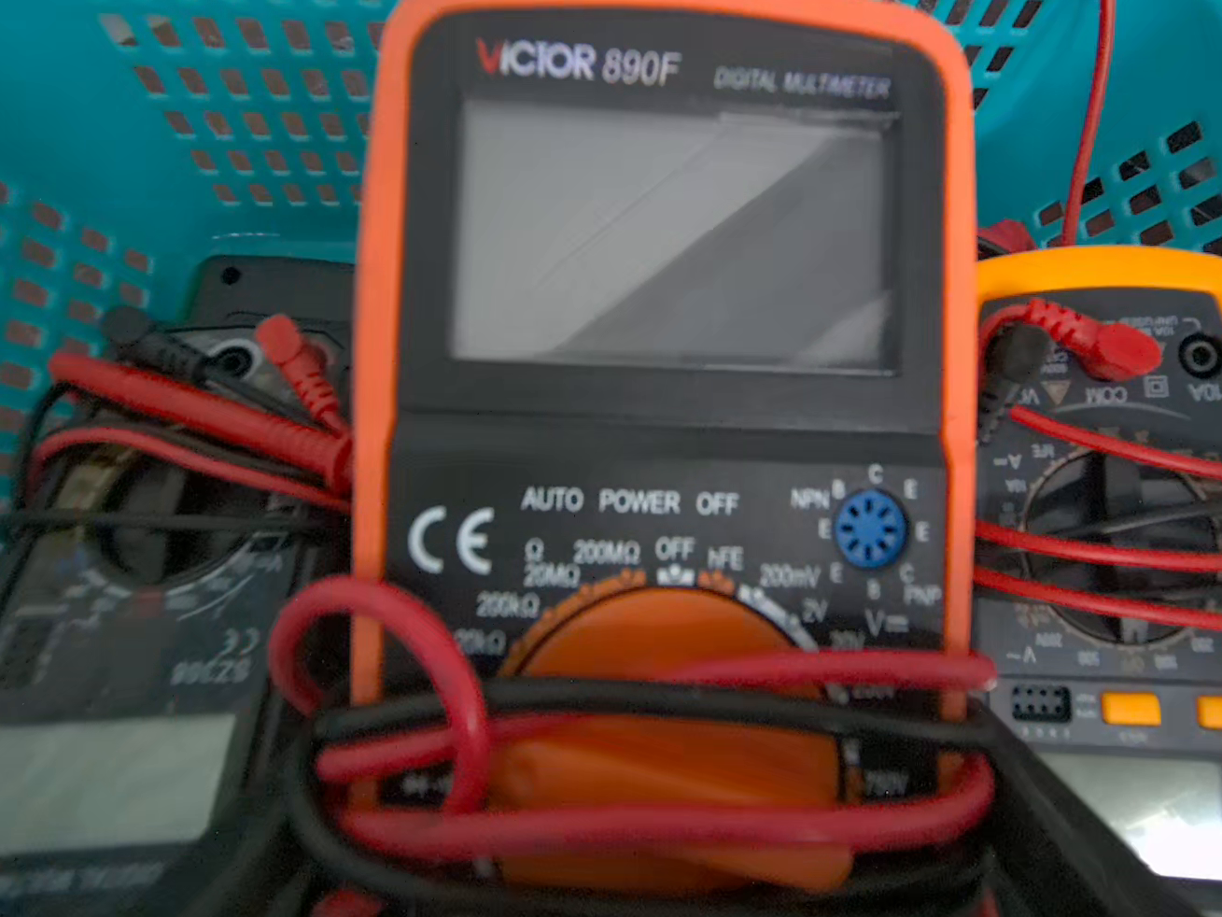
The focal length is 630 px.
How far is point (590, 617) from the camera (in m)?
0.07
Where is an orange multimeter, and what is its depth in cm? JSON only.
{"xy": [668, 299], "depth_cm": 7.8}
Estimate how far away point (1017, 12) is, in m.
0.18
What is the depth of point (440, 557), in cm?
7.3
